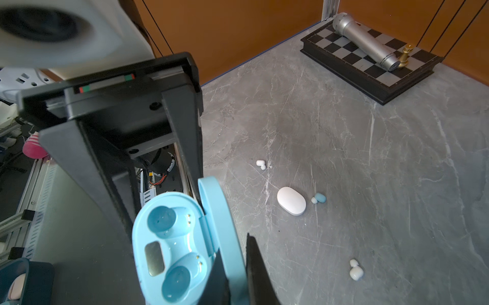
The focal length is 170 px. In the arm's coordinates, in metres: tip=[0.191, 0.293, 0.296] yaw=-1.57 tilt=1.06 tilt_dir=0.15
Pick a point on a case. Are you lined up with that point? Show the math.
Case: pixel (169, 238)
Spot straight below the gripper: (240, 246)
Gap right in the image ≈ -0.037 m
Gap up in the image ≈ 0.003 m
Image right, in the arm's axes = (cos(yaw), sin(yaw)) = (cos(-1.57), sin(-1.57)) = (0.001, -1.000)
Image up, in the arm's axes = (-sin(yaw), cos(yaw)) = (1.000, 0.001)
Move = gap right × image right + gap up × image up = -0.037 × (0.001, -1.000) + 0.003 × (1.000, 0.001) = (0.003, 0.037) m
New position = tip + move = (0.191, 0.293) + (0.003, 0.037) = (0.194, 0.330) m
Length of the move = √(0.003² + 0.037²) = 0.037 m
Lined up (within 0.02 m)? 0.037 ≥ 0.02, so no
